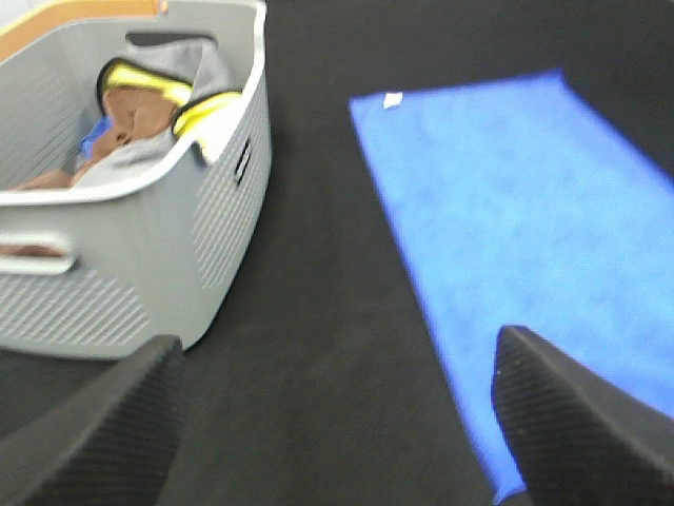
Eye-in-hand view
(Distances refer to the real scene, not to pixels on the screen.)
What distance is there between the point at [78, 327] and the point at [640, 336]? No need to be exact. 470 millimeters
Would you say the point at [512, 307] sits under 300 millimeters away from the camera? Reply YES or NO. NO
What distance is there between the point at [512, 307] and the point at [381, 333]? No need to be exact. 126 millimeters
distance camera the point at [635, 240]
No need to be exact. 543 millimeters
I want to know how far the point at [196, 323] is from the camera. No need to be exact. 434 millimeters
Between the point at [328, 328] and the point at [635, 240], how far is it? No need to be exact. 335 millimeters
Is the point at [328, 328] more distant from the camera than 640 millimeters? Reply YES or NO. NO
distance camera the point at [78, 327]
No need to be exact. 410 millimeters
